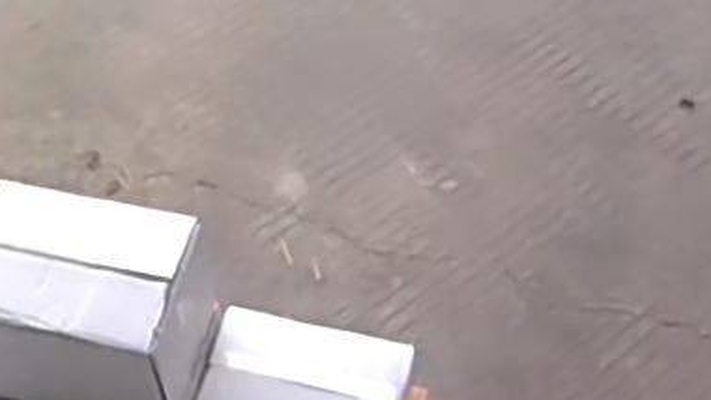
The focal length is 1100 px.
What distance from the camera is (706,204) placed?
75.39 inches

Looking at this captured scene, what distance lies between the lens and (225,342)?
124.4 centimetres

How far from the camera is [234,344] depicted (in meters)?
1.24

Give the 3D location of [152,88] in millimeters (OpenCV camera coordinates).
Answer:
(-389, -212, 2098)

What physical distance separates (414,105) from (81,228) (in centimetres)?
103.9

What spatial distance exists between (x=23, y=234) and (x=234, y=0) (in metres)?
1.25

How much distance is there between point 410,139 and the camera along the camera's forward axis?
6.601 feet

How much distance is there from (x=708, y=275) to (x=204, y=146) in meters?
0.92

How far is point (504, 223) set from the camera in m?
1.97

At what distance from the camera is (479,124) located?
2068 millimetres

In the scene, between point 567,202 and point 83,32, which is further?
point 83,32

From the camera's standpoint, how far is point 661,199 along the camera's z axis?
1.93m

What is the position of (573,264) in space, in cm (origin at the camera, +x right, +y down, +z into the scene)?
(37.4, 11.3, 191.7)

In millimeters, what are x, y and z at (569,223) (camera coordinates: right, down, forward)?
(366, 42, 1913)

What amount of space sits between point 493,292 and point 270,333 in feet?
2.12

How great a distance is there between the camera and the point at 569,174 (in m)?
1.92

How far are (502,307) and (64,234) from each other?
917mm

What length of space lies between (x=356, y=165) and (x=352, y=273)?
0.23m

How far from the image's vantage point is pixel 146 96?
6.852 feet
